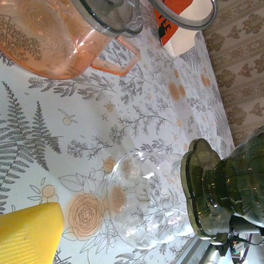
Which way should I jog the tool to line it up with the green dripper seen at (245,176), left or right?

I'm going with right.

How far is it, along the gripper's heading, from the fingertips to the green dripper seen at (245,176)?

It's 5.4cm.

